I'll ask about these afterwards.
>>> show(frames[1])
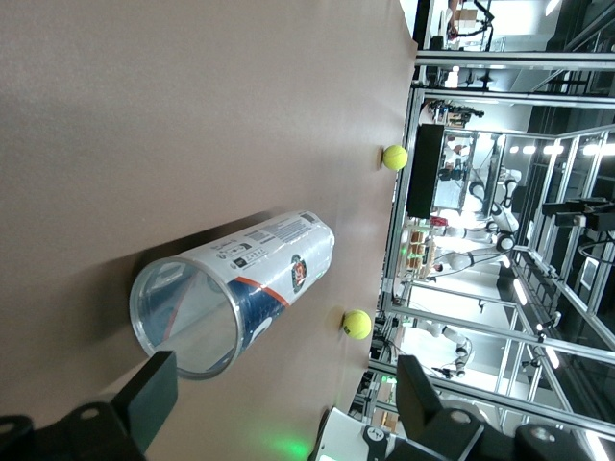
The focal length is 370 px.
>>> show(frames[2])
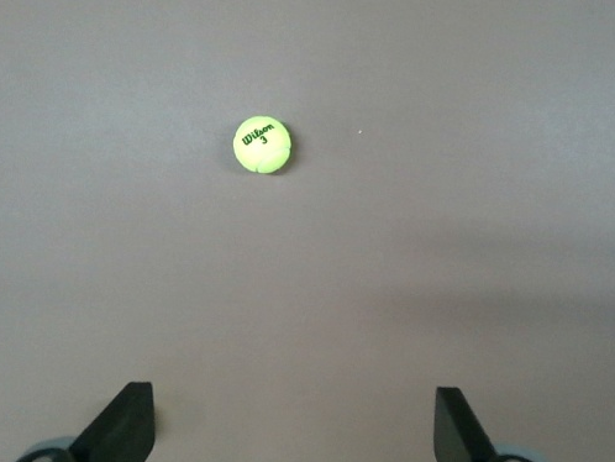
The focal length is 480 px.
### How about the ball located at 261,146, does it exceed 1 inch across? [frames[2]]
yes

